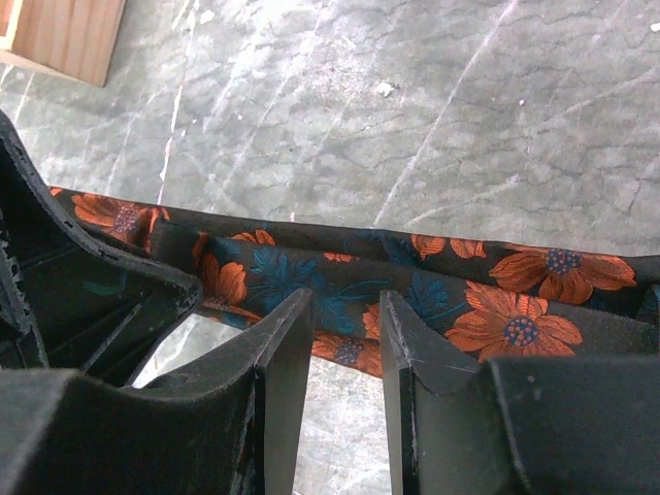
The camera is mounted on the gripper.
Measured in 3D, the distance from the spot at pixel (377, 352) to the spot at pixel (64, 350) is 105 mm.
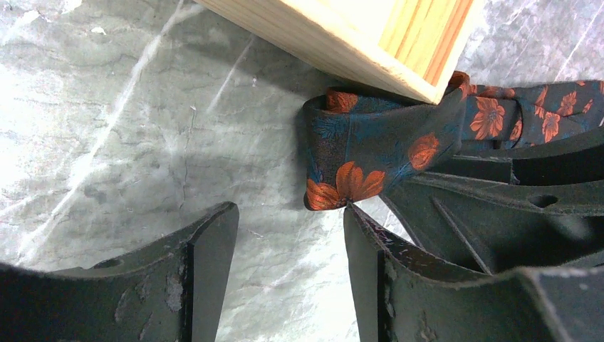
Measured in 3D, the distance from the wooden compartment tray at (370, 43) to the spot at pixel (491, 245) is 110 mm.
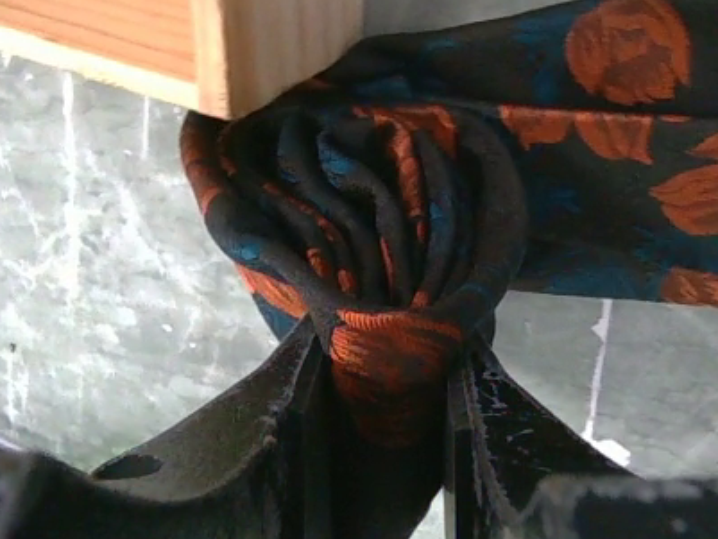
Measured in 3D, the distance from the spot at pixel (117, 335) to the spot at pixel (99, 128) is 90 mm.
